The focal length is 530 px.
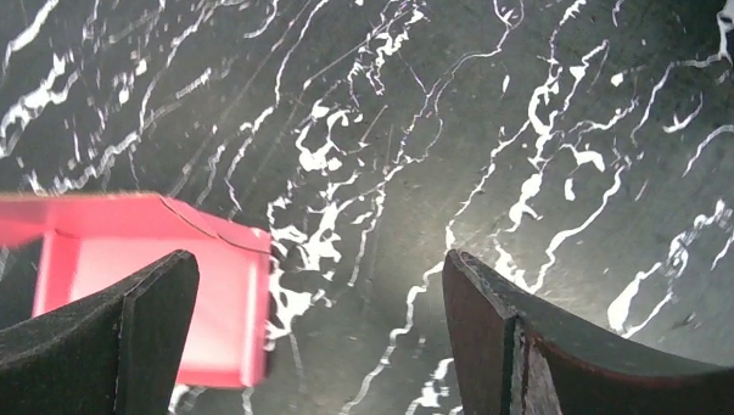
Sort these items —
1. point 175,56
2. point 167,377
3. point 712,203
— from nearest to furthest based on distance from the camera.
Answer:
point 167,377
point 712,203
point 175,56

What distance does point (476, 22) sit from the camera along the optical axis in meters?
0.310

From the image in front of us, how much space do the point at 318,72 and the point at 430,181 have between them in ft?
0.314

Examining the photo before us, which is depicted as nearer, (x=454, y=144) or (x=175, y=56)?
(x=454, y=144)

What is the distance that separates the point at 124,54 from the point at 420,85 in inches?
7.69

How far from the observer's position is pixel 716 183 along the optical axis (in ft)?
0.911

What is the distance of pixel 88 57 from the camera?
341 millimetres

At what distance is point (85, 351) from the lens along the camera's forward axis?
0.270 ft

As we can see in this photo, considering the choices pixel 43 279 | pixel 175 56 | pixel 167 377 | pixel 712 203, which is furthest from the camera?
pixel 175 56

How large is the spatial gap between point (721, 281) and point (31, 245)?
392 mm

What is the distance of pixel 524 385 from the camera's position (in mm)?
87

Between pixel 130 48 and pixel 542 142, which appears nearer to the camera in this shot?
pixel 542 142

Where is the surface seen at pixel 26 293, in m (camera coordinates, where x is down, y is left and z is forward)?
(0.054, 0.212, 0.317)

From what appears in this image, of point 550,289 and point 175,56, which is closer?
point 550,289

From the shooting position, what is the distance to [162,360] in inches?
4.68

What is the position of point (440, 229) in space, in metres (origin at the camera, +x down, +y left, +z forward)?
(0.012, -0.040, 0.292)

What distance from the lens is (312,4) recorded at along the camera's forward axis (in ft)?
1.070

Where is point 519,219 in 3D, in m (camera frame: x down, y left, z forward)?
(0.006, -0.081, 0.287)

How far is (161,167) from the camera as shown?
32.0 cm

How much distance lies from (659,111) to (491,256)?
119 mm

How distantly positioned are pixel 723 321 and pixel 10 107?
0.441m

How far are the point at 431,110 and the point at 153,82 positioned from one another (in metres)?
0.177

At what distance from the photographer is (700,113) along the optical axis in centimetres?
28.5
